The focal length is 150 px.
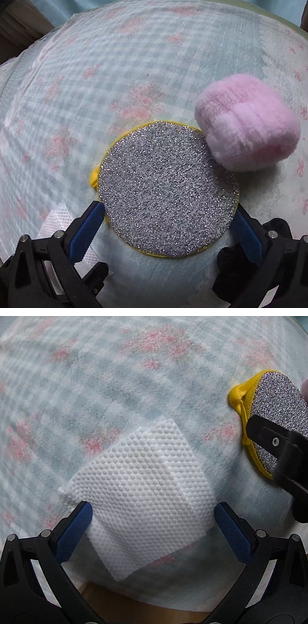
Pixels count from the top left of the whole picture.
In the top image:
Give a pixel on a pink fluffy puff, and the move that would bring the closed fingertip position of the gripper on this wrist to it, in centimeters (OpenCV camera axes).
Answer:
(246,120), offset (3.4, -6.0, -6.9)

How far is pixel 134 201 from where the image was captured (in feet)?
0.334

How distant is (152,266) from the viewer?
10.4cm

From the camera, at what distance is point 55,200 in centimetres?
14.1

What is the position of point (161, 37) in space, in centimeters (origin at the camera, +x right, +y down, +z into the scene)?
(0.7, -15.3, 14.6)

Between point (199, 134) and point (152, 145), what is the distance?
0.113 feet

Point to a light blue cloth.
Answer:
(69, 9)

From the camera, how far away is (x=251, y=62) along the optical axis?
0.113 m

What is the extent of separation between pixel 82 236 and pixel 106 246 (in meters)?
0.062

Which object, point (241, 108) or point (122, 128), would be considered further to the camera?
point (122, 128)

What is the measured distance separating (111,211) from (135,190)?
27 mm

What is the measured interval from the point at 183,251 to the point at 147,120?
112mm

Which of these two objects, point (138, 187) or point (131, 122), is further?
point (131, 122)

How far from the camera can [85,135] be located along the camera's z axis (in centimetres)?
14.3

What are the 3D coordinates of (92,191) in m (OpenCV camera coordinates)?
(-0.061, 0.036, 0.130)

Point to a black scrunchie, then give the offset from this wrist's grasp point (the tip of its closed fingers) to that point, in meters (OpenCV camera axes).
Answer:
(232,263), offset (0.048, 0.039, -0.052)

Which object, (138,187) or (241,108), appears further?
(138,187)

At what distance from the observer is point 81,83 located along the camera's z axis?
163 millimetres

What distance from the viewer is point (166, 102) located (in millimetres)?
127

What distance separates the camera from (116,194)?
0.106 m
